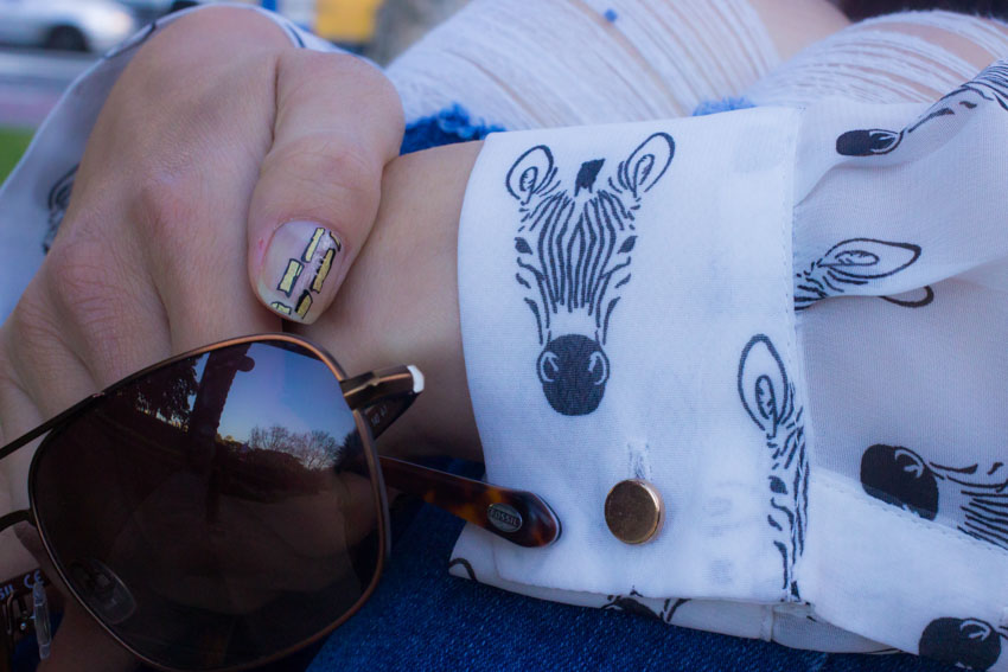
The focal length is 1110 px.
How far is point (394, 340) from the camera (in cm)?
26.7
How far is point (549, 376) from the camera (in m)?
0.240
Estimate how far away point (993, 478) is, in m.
0.214
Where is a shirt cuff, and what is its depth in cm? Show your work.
Location: (640, 346)
Endpoints: (608, 126), (676, 595)
Apparent span = sqrt((676 - 608)^2 + (595 - 126)^2) = 474 px
True span ≈ 10.0 cm
Distance from the camera = focal length * true span / apparent span = 1110 * 10.0 / 474 = 23.4 cm
